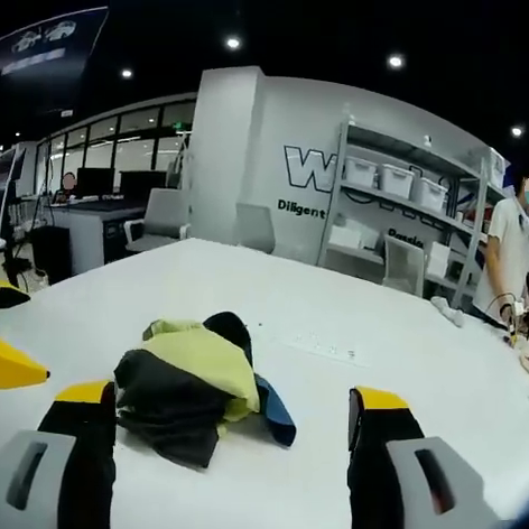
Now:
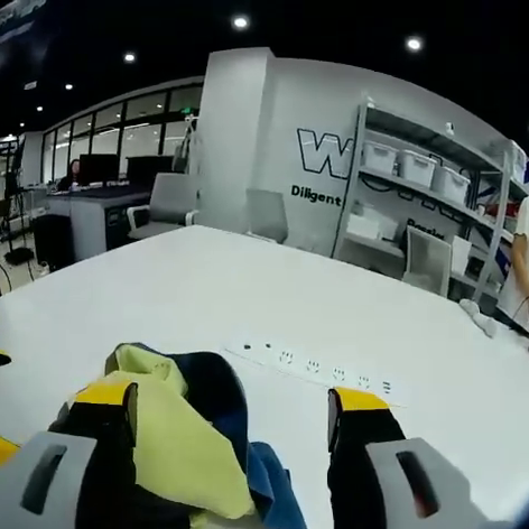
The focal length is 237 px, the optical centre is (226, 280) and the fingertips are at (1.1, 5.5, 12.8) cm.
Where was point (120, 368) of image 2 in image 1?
[155, 337]
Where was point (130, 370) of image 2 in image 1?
[167, 332]
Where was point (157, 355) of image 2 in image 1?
[187, 322]
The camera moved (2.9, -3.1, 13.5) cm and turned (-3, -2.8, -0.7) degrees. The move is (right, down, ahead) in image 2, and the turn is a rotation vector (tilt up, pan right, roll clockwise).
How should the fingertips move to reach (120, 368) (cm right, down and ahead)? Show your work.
Same point in image 1: (155, 337)
Lens distortion: too large to triangulate
Depth by eye ≈ 25.7 cm
Right of the camera ≈ -13.0 cm
Down from the camera ≈ 10.8 cm
Offset = (right, down, depth) - fingertips = (-13.0, 10.8, 25.7) - (1.1, 5.5, 12.8) = (-14.1, 5.3, 12.9) cm
Between the fingers? no
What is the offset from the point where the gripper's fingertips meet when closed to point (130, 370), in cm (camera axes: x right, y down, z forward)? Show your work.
Same point in image 1: (167, 332)
Lens distortion: too large to triangulate
Depth by eye ≈ 24.4 cm
Right of the camera ≈ -11.1 cm
Down from the camera ≈ 10.4 cm
Offset = (right, down, depth) - fingertips = (-11.1, 10.4, 24.4) - (1.1, 5.5, 12.8) = (-12.2, 4.9, 11.6) cm
Between the fingers? no
